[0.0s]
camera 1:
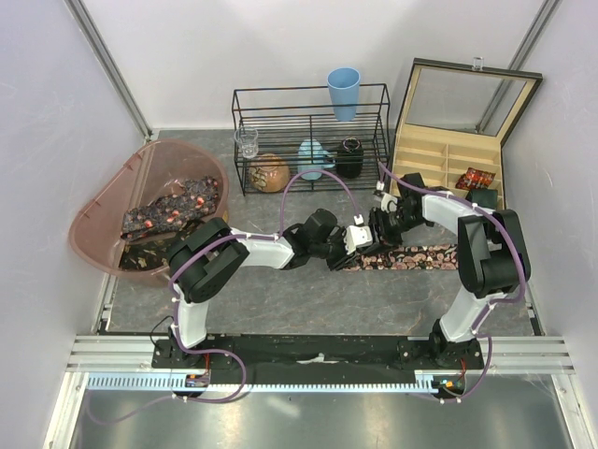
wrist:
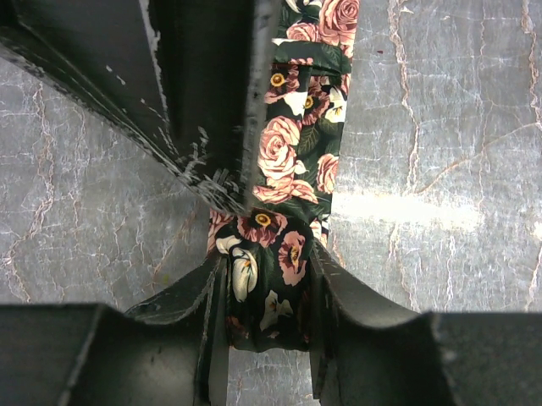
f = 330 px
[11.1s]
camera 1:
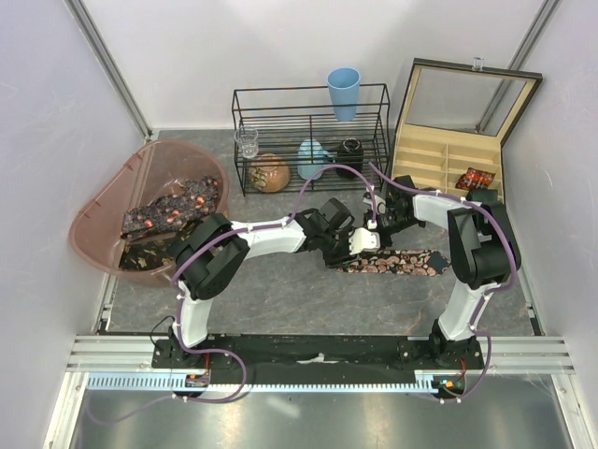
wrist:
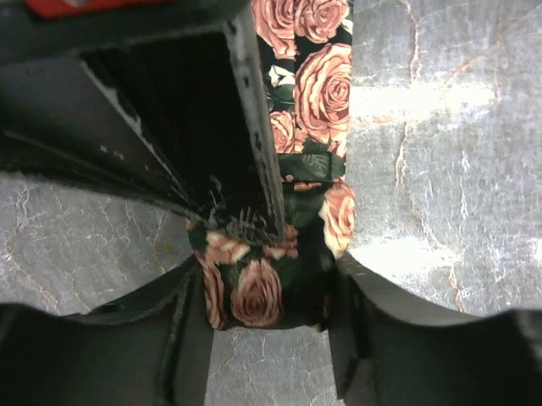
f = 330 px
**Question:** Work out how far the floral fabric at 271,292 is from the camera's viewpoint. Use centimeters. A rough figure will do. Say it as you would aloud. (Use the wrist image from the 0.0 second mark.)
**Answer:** Twelve centimetres

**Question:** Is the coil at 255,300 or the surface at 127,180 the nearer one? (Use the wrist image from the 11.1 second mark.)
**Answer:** The surface at 127,180

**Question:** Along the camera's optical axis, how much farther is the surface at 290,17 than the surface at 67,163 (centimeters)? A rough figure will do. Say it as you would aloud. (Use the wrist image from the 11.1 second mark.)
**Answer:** Four centimetres

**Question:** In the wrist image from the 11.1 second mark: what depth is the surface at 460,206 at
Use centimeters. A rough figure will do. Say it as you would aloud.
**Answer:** Fifteen centimetres

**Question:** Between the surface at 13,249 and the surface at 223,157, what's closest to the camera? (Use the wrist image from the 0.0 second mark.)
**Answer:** The surface at 223,157

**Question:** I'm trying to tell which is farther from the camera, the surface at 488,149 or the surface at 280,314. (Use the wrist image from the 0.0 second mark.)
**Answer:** The surface at 488,149

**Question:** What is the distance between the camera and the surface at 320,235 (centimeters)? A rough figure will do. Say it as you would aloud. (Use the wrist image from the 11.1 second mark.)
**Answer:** Eleven centimetres

